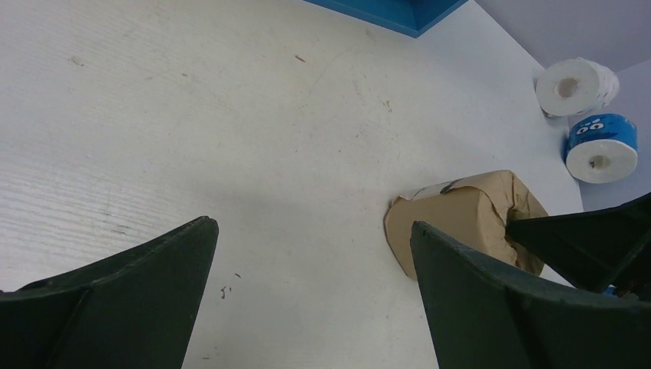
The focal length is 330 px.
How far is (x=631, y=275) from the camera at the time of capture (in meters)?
0.239

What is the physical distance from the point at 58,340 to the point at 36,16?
255mm

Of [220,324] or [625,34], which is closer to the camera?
[220,324]

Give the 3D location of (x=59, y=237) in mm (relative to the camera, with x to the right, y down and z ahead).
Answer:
(-160, 29, 199)

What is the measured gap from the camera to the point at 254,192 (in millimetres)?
280

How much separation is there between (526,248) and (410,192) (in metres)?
0.141

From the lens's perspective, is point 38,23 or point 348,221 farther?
point 348,221

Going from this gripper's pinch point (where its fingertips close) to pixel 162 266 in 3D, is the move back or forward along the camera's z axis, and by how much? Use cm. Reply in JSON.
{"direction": "back", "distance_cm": 4.9}

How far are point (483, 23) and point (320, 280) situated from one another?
610mm

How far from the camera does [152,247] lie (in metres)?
0.104

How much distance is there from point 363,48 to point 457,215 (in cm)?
24.1

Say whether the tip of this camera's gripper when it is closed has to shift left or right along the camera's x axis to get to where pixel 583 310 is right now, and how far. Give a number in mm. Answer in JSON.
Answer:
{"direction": "right", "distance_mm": 46}

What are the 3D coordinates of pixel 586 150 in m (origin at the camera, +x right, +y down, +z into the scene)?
(0.528, -0.077, 0.658)

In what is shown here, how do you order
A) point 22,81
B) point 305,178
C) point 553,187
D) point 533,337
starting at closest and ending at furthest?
point 533,337, point 22,81, point 305,178, point 553,187

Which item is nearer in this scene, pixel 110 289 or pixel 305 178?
pixel 110 289

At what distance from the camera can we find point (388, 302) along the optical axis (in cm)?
33.5

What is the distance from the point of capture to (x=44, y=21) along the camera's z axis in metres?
0.221

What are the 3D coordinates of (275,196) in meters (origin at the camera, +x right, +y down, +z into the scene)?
(-0.041, 0.007, 0.290)

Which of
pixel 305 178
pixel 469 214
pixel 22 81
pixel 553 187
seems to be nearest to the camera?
pixel 22 81

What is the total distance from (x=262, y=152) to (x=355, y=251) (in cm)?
13.0

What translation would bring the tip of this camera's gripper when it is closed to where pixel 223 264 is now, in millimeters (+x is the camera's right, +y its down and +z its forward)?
(-71, 40, 101)

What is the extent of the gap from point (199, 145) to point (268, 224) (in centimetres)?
8.4

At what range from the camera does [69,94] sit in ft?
0.720

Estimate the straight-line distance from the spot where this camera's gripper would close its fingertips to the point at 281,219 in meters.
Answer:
0.143

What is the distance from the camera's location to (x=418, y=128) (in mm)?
433

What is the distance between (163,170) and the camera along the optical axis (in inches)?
9.54

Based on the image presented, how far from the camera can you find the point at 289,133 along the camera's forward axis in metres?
0.314
